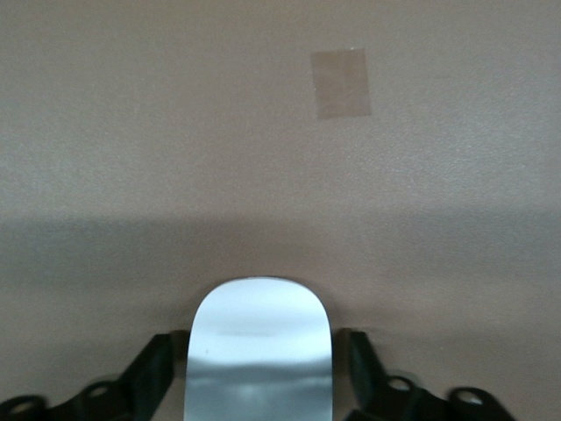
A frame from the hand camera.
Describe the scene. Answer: A plain, slightly shiny beige-grey surface fills most of the view, with a small tan square patch near the top. At the bottom centre is a smooth, pale silvery piece with a rounded top, flanked by black parts with holes. A darker band of shadow runs across the surface behind it.
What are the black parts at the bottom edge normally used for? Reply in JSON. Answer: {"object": "black gripper parts", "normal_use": "gripping and holding objects"}
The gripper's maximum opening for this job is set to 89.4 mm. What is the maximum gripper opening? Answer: 89.4 mm
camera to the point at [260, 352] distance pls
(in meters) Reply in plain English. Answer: The point at [260, 352] sits about 0.133 m away.
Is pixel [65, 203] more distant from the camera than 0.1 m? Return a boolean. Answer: True
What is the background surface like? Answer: Plain, slightly shiny beige-grey
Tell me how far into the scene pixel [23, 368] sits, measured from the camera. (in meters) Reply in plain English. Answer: That's 0.145 m.
